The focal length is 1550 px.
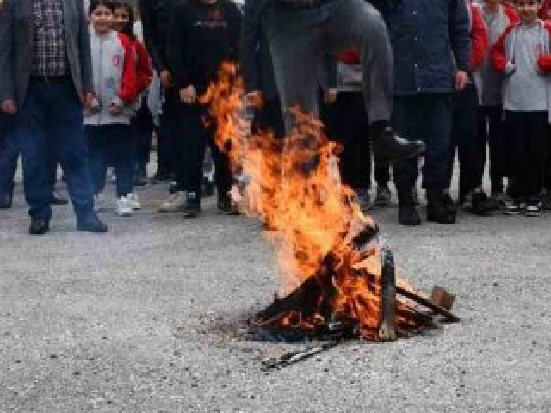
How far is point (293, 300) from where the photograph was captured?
26.6ft

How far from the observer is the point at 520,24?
43.7 feet

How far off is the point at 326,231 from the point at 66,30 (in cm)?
507

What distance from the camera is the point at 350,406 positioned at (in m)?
6.47

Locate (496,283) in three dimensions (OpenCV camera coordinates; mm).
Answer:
(1348, 470, 9448)

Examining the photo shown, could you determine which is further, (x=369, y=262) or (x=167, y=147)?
(x=167, y=147)

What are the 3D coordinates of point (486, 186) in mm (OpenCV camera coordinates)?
(2122, -195, 15574)

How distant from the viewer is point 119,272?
10174 millimetres

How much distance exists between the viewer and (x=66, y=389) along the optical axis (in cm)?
690

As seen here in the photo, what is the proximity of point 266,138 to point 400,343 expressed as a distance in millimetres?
1873

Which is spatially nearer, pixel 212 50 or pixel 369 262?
pixel 369 262

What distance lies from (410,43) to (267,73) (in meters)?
3.86

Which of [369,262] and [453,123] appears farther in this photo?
[453,123]

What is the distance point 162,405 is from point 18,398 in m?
0.65

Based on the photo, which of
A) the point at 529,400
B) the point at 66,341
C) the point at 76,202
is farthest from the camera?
the point at 76,202

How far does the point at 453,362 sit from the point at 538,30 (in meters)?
6.57

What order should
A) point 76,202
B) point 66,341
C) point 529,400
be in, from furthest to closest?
point 76,202 > point 66,341 > point 529,400

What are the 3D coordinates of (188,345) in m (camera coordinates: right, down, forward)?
(-0.42, 0.68, 7.77)

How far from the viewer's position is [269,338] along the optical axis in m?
7.93

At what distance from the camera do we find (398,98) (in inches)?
504

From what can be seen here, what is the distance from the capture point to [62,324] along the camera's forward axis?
330 inches

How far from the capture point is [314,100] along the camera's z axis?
8.70 meters

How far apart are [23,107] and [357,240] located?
525 centimetres
